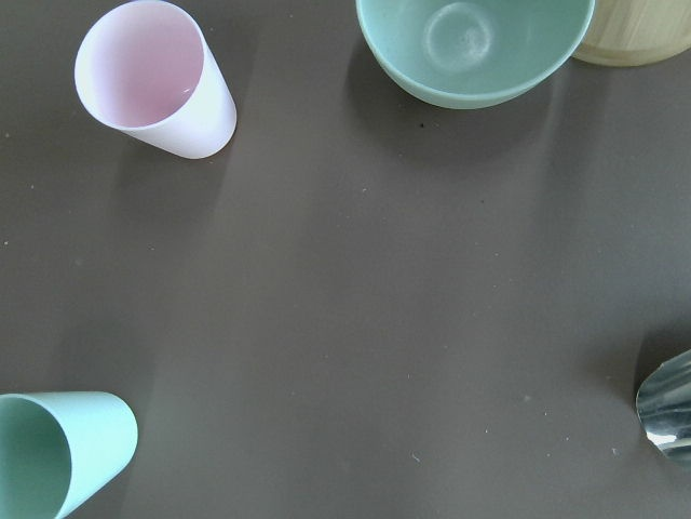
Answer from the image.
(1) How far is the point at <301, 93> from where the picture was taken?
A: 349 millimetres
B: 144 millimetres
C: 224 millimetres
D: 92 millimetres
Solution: A: 349 millimetres
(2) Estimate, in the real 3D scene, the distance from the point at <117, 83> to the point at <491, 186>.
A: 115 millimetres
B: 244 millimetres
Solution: B: 244 millimetres
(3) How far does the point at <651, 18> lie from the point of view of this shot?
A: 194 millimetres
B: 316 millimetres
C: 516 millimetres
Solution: B: 316 millimetres
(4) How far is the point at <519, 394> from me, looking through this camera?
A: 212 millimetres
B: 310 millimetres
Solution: B: 310 millimetres
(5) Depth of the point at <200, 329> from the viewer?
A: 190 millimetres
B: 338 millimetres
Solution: B: 338 millimetres
